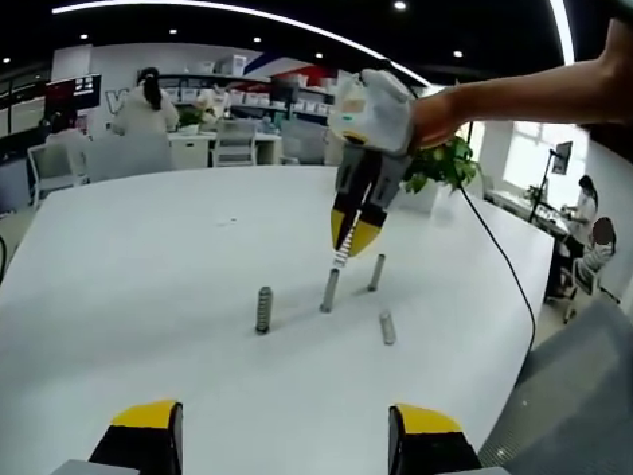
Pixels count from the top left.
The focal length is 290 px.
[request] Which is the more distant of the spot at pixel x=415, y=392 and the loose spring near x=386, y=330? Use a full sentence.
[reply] From the camera's viewpoint, the farther of the spot at pixel x=415, y=392 and the loose spring near x=386, y=330 is the loose spring near x=386, y=330.
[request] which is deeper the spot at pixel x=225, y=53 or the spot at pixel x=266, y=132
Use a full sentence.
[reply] Between the spot at pixel x=225, y=53 and the spot at pixel x=266, y=132, the object deeper in the scene is the spot at pixel x=225, y=53.
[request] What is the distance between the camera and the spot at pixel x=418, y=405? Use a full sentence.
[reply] The spot at pixel x=418, y=405 sits 0.24 m from the camera.
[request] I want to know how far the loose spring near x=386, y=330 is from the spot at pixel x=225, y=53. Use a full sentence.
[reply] The loose spring near x=386, y=330 and the spot at pixel x=225, y=53 are 6.04 m apart.
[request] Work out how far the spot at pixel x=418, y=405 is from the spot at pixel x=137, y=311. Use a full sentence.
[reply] A straight line from the spot at pixel x=418, y=405 to the spot at pixel x=137, y=311 would be 0.34 m long.
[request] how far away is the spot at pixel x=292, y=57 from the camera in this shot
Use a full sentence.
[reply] The depth of the spot at pixel x=292, y=57 is 5.31 m.
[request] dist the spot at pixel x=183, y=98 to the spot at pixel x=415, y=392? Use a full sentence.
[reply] Going straight from the spot at pixel x=183, y=98 to the spot at pixel x=415, y=392 covers 5.70 m.
